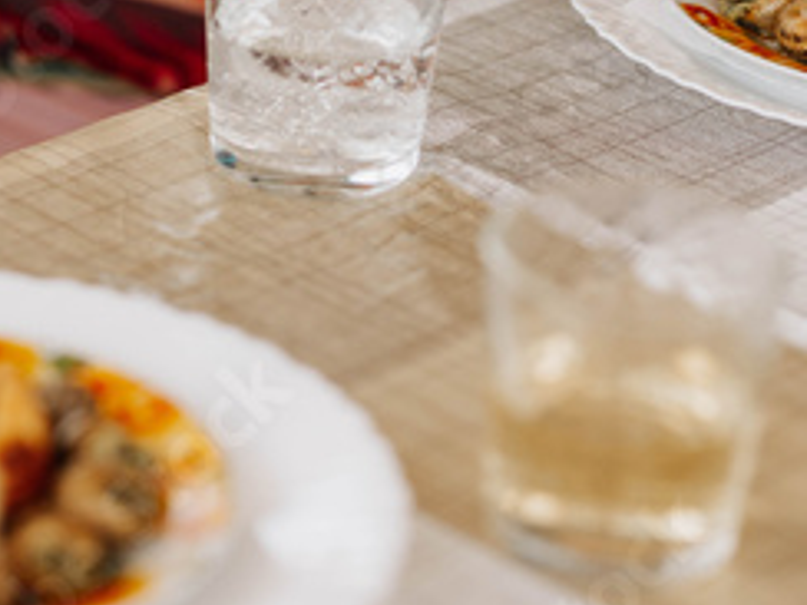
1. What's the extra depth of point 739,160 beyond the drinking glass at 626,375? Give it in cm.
21.2 centimetres
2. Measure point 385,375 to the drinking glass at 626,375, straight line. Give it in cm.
10.0 centimetres
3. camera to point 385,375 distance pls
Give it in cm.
86.7 centimetres
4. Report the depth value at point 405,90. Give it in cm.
96.4 centimetres
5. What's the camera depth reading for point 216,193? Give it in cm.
95.9 centimetres
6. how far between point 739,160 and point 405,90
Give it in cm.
11.4 centimetres
